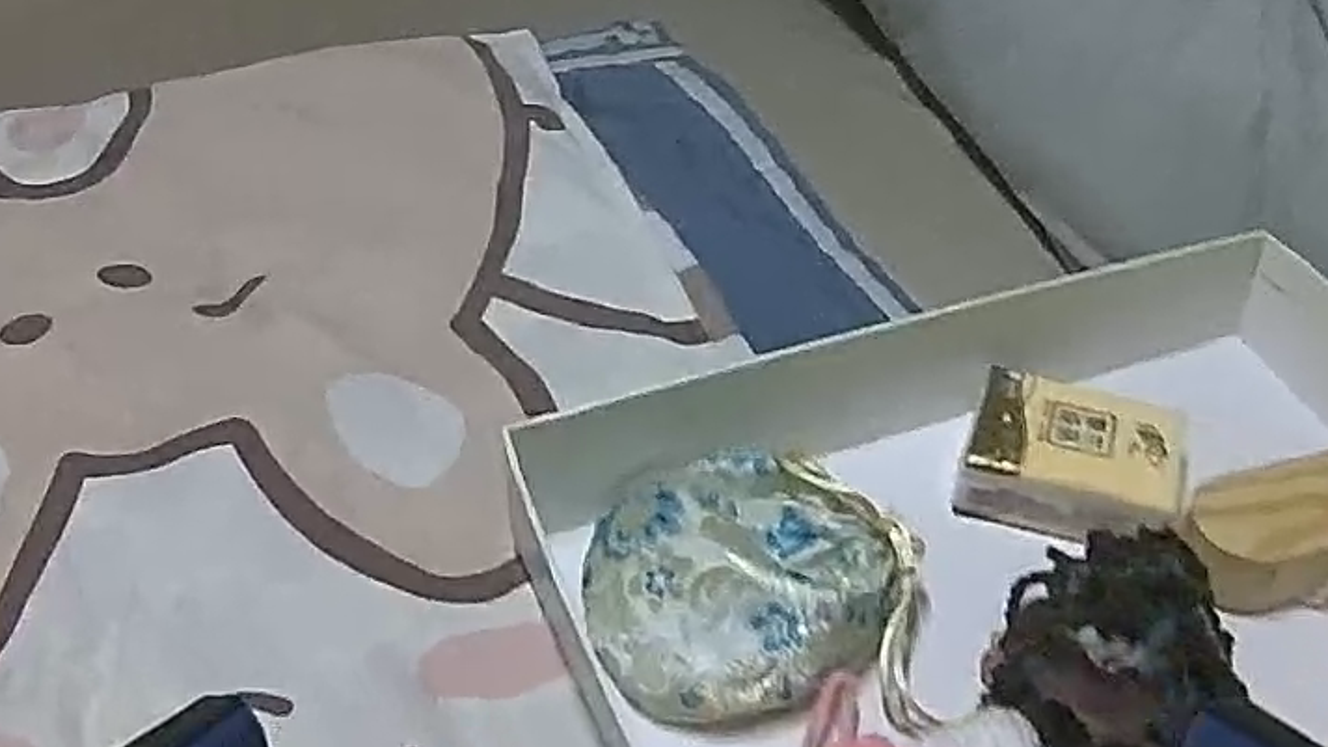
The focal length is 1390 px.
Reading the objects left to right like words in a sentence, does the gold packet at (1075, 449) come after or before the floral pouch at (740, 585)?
after
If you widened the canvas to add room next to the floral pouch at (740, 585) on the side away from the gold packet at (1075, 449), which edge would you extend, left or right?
left
